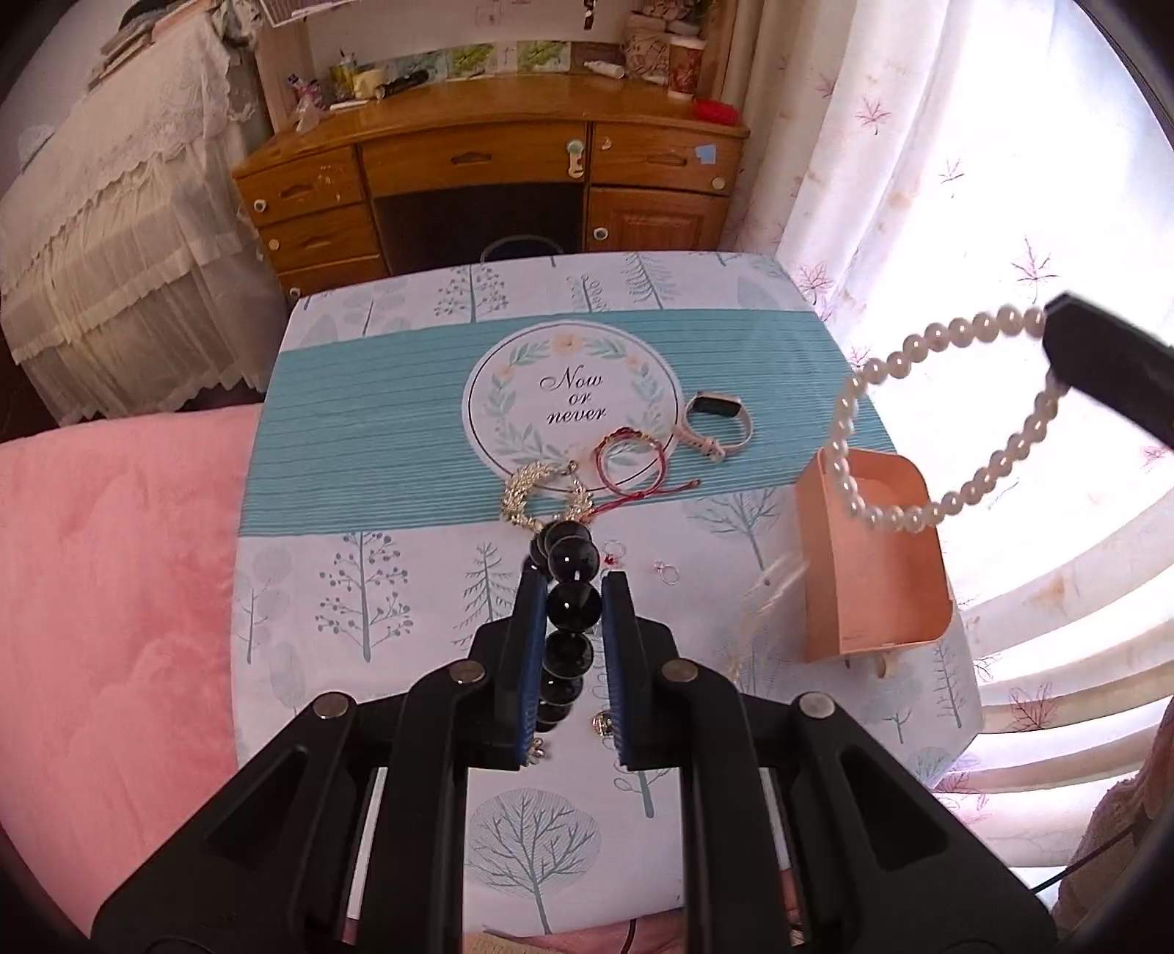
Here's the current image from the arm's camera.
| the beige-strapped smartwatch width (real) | 6.7 centimetres |
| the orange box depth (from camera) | 31.8 centimetres |
